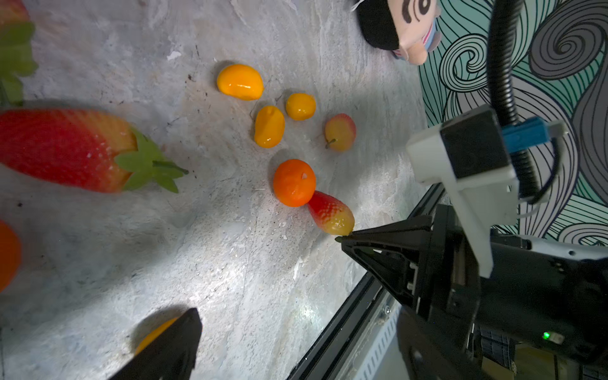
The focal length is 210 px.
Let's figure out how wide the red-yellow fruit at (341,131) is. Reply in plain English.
Approximately 0.039 m.
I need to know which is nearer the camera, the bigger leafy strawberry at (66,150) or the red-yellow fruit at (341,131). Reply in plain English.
Closer: the bigger leafy strawberry
